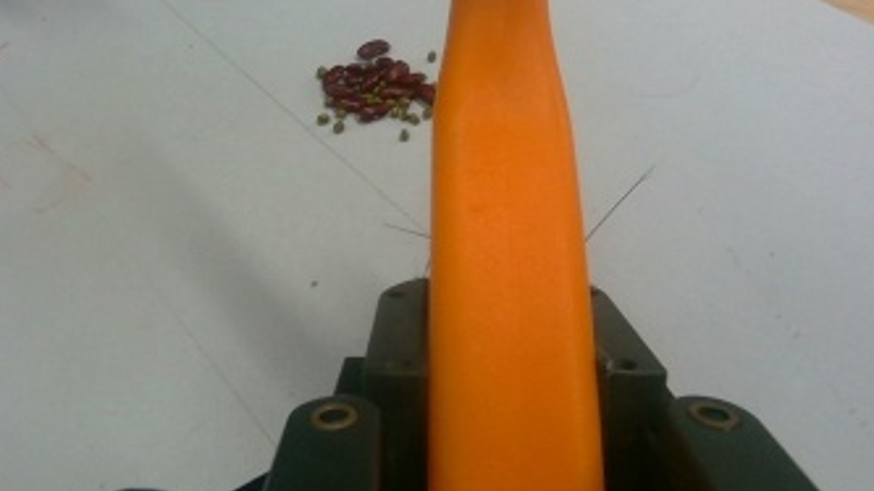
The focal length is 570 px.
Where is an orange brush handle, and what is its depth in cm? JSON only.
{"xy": [518, 479], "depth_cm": 7.0}
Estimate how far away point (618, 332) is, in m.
0.088
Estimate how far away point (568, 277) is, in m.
0.081
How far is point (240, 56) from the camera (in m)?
0.282
